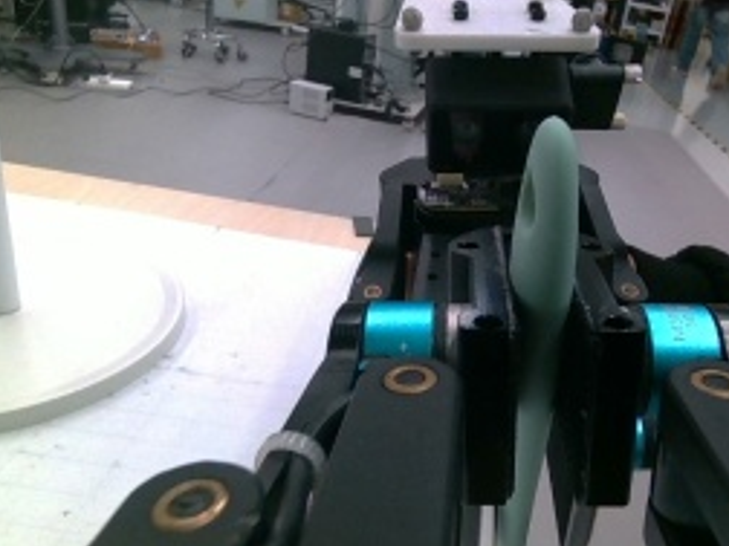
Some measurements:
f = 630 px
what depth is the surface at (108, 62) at Estimated at 330.1 cm.
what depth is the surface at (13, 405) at Estimated at 35.6 cm.
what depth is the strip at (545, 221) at Estimated at 8.4 cm.
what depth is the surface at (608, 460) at Estimated at 8.3 cm.
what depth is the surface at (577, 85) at Estimated at 16.9 cm.
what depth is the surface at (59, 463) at Estimated at 33.9 cm.
